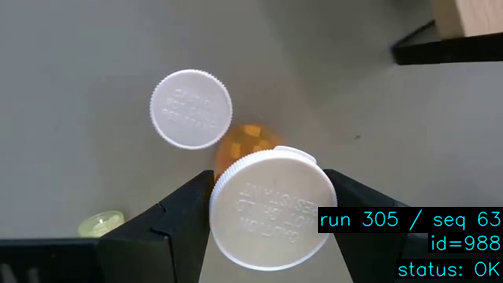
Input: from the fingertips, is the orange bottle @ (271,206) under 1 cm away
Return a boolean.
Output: false
